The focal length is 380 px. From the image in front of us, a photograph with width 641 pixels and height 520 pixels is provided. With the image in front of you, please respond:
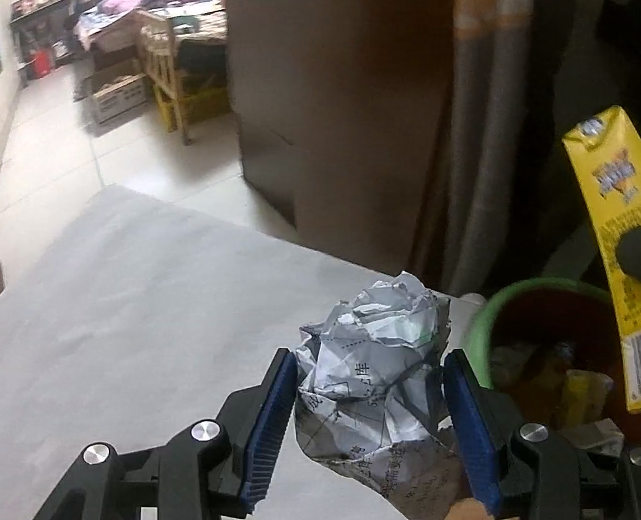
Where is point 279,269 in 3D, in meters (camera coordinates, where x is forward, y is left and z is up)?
(0.396, 0.042, -0.010)

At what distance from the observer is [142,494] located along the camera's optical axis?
65 mm

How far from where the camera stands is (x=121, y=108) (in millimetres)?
1706

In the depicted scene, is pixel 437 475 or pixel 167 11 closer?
pixel 437 475

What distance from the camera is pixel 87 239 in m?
0.434

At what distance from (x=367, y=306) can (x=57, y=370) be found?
35.1 cm

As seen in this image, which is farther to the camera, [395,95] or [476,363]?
[395,95]

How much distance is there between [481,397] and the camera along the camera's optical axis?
86 millimetres

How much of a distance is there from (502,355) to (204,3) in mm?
2323

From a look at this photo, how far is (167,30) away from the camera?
114.0cm

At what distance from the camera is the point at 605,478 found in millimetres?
54

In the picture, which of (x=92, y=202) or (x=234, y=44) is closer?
(x=92, y=202)

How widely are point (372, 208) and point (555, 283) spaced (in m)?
0.255

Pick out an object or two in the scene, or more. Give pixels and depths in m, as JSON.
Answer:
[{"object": "bench", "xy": [123, 320], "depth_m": 0.351}, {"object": "crumpled paper ball", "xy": [380, 376], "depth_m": 0.104}]

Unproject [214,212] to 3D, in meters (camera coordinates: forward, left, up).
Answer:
(1.191, 0.345, 0.153)

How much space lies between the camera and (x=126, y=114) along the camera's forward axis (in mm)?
1752

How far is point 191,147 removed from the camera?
4.779 feet

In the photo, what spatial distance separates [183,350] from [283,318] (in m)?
0.100
